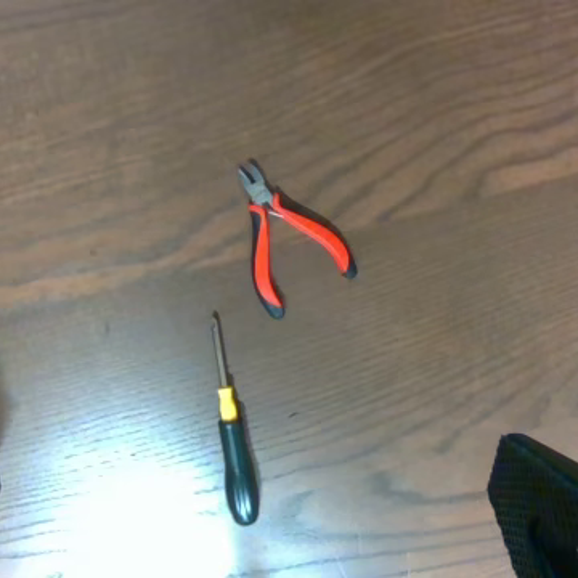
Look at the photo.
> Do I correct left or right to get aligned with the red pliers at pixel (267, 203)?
right
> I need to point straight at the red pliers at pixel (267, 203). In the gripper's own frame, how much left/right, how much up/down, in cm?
right 1.8 centimetres, down 2.7 centimetres
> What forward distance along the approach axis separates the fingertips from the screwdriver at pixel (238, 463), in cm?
21.2 centimetres
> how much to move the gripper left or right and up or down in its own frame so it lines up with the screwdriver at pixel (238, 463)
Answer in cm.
left 0.2 centimetres, down 19.6 centimetres
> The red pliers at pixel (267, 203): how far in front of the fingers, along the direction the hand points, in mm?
286 millimetres
